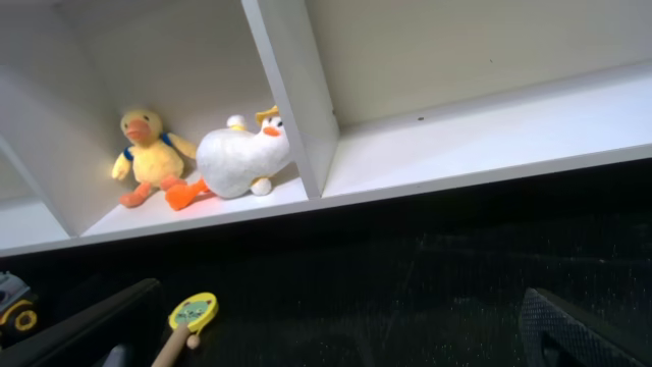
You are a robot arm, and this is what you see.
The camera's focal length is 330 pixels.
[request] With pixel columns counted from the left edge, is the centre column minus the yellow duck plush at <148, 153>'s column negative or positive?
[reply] positive
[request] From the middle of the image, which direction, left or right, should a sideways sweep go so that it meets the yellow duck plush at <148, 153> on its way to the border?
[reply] left
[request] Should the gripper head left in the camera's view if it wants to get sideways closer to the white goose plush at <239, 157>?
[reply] yes
